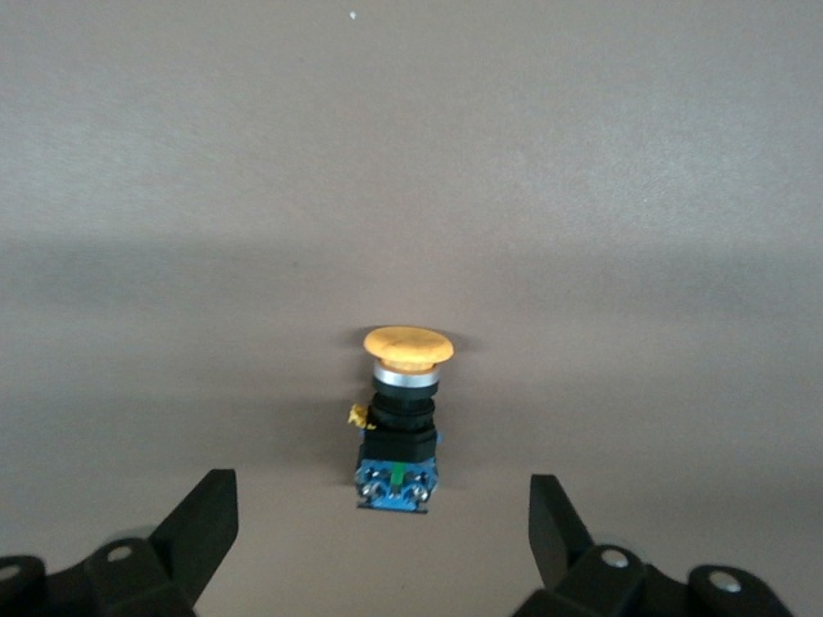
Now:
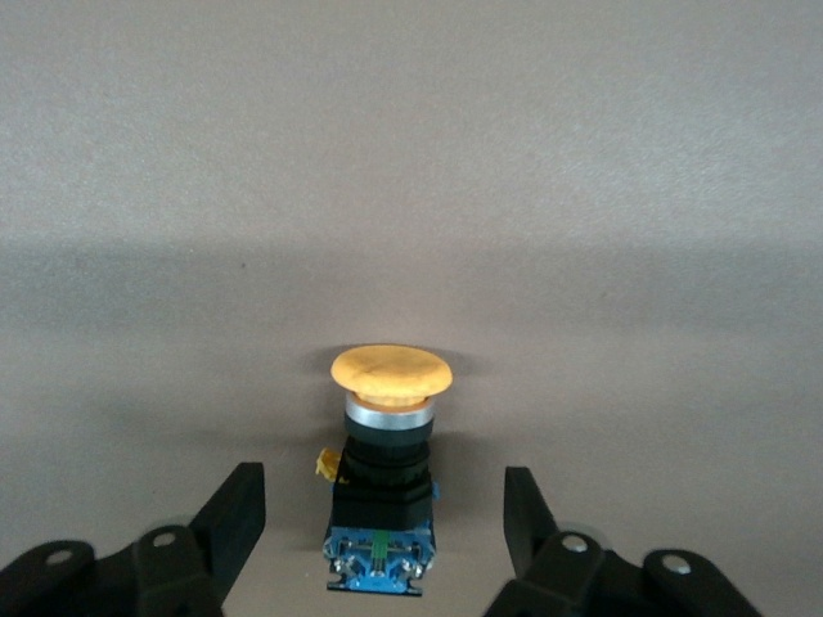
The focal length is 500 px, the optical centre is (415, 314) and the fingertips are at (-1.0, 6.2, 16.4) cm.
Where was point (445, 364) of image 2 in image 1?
[449, 341]
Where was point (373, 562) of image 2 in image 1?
[392, 487]
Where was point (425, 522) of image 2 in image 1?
[430, 457]
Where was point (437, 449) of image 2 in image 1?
[440, 406]
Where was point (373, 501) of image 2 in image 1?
[393, 441]
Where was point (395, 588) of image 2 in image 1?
[407, 507]
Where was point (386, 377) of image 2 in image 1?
[406, 348]
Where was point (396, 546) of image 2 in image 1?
[409, 475]
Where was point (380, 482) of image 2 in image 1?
[399, 426]
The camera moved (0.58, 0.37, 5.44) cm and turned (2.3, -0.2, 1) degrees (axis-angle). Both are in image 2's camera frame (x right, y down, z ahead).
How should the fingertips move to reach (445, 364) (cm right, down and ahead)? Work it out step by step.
Match in image 1: (449, 341)
Lens distortion: small
Corrected for the turn = (449, 341) rotated by (-2.3, 0.2, -1) degrees = (452, 361)
Parallax in x = 452 - 445 = 7 px, too small to triangulate
Estimated depth: about 16.4 cm
Right of the camera = (x - centre x) * depth / focal length = (445 - 415) * 16.4 / 500 = 1.0 cm
Down from the camera = (y - centre y) * depth / focal length = (364 - 314) * 16.4 / 500 = 1.6 cm
Offset = (right, down, depth) - fingertips = (1.0, 1.6, 16.4) - (-1.0, 6.2, 16.4) = (2.0, -4.6, 0.0) cm
Between the fingers? no
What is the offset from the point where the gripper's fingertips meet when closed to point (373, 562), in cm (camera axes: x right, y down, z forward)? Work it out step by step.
Match in image 1: (392, 487)
Lens distortion: small
Corrected for the turn = (392, 487) rotated by (-2.3, 0.2, -1) degrees = (397, 510)
Parallax in y = 510 - 562 = -52 px
Pixels from centre = 510 - 314 = 196 px
Depth = (focal length * move down - pixels from centre * move ahead) / parallax = (500 * 0.37 - 196 * 5.44) / (-52) = (185 - 1066.24) / (-52) = -881.24 / (-52) = 16.9 cm
Right of the camera = (x - centre x) * depth / focal length = (373 - 415) * 16.9 / 500 = -1.4 cm
Down from the camera = (y - centre y) * depth / focal length = (562 - 314) * 16.9 / 500 = 8.4 cm
Offset = (right, down, depth) - fingertips = (-1.4, 8.4, 16.9) - (-1.0, 6.2, 16.4) = (-0.4, 2.2, 0.5) cm
Between the fingers? no
